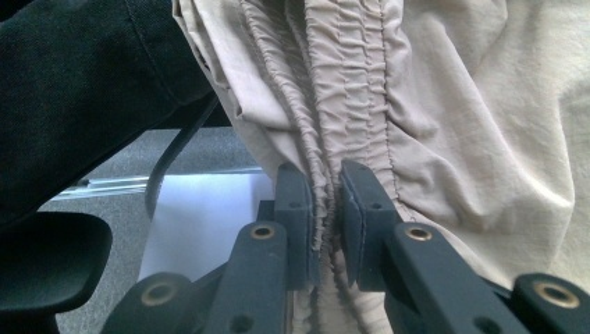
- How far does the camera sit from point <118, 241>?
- Around 103.1 centimetres.
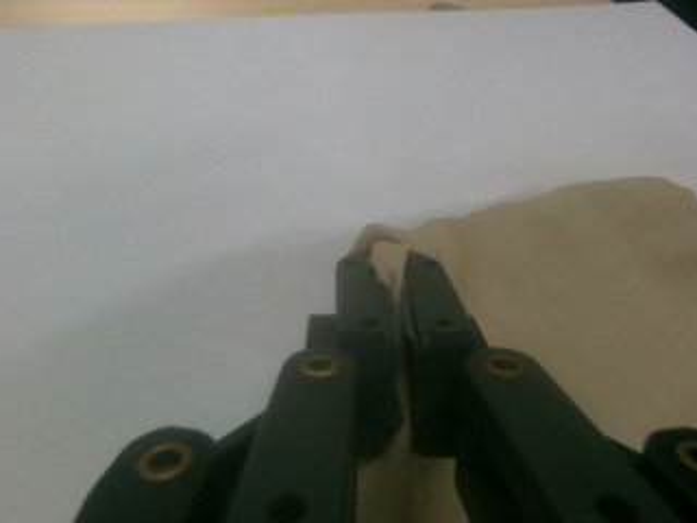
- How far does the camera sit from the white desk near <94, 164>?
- Around 16.3 centimetres.
